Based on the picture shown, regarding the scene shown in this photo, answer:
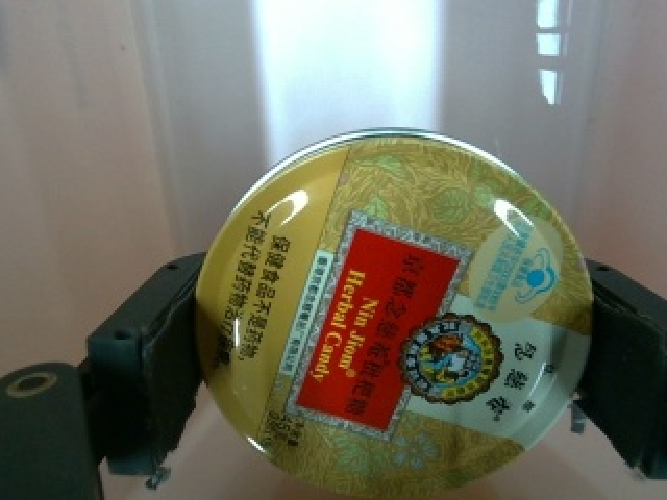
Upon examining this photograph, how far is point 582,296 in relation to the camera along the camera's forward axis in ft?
0.228

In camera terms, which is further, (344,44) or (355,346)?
(344,44)

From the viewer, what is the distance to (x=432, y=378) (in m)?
0.072

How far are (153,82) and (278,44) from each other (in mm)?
41

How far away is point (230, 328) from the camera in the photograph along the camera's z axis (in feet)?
0.235

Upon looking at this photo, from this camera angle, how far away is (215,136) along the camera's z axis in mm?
149

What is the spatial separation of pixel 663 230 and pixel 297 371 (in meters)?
0.155

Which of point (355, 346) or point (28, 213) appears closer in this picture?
point (355, 346)

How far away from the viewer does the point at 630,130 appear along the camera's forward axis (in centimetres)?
14.8

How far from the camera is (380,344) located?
2.78 inches

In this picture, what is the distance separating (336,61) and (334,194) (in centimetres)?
9.2

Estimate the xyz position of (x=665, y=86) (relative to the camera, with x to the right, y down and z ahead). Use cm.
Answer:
(10.7, -5.3, 14.3)

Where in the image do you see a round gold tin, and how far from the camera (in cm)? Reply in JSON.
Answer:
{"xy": [394, 313], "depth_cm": 6.9}

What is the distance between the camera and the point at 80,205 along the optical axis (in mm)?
156

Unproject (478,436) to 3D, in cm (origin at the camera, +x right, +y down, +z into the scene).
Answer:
(2.4, 3.1, 7.5)

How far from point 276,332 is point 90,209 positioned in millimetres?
117

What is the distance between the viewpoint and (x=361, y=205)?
2.54 inches

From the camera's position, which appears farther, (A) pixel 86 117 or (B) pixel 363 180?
(A) pixel 86 117
